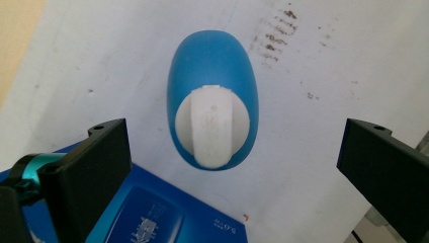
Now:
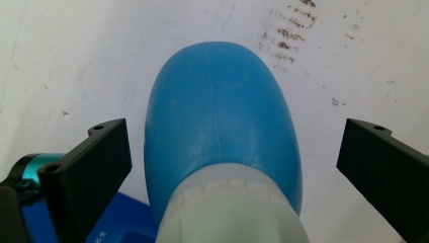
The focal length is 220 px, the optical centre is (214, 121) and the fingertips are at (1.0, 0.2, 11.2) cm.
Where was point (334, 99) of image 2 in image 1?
[309, 93]
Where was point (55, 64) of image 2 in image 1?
[86, 50]
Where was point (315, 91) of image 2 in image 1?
[294, 86]
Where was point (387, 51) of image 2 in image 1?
[352, 57]
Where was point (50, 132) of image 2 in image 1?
[76, 105]
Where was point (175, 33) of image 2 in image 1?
[185, 32]
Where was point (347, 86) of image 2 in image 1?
[320, 83]
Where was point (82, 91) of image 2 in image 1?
[106, 73]
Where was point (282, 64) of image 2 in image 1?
[268, 62]
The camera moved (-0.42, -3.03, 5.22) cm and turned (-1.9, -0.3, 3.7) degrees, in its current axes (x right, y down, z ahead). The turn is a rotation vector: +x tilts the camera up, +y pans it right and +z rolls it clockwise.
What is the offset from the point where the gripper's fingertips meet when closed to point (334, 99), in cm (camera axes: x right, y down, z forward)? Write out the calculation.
Match in image 1: (309, 93)
Lens distortion: small
With the camera's turn undone = (309, 93) rotated by (1.9, 0.3, -3.7) degrees = (309, 79)
Parallax in x = 309 - 334 = -25 px
Pixels from centre = 309 - 214 = 95 px
Depth = (focal length * move right - pixels from centre * move ahead) / parallax = (220 * (-0.42) - 95 * 5.22) / (-25) = (-92.4 - 495.9) / (-25) = -588.3 / (-25) = 23.5 cm
Right of the camera = (x - centre x) * depth / focal length = (334 - 214) * 23.5 / 220 = 12.8 cm
Down from the camera = (y - centre y) * depth / focal length = (99 - 121) * 23.5 / 220 = -2.4 cm
Offset = (right, down, depth) - fingertips = (12.8, -2.4, 23.5) - (1.0, 0.2, 11.2) = (11.8, -2.6, 12.3) cm
Between the fingers? no
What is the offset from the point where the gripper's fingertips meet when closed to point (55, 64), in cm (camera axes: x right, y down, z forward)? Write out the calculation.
Match in image 1: (86, 50)
Lens distortion: small
With the camera's turn undone = (86, 50) rotated by (1.9, 0.3, -3.7) degrees = (82, 51)
Parallax in x = 82 - 55 = 27 px
Pixels from centre = 82 - 214 = -132 px
Depth = (focal length * move right - pixels from centre * move ahead) / parallax = (220 * (-0.42) - (-132) * 5.22) / 27 = (-92.4 - (-689.04)) / 27 = 596.64 / 27 = 22.1 cm
Right of the camera ≈ -16.2 cm
Down from the camera ≈ -5.8 cm
Offset = (right, down, depth) - fingertips = (-16.2, -5.8, 22.1) - (1.0, 0.2, 11.2) = (-17.2, -6.0, 10.9) cm
Between the fingers? no
